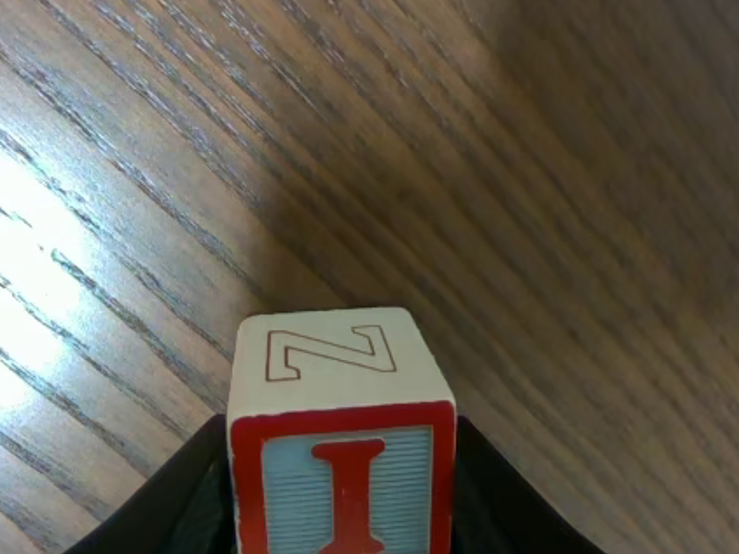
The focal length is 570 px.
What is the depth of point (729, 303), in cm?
11.2
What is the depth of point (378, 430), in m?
0.074
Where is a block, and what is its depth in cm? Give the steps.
Pixel: (339, 416)
Edge pixels: (227, 432), (455, 432)
Apparent size = 455 - 227 = 228 px
Actual size ≈ 3.0 cm
Depth = focal length × actual size / apparent size = 570 × 3.0 / 228 = 7.5 cm
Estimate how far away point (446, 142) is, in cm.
9.5
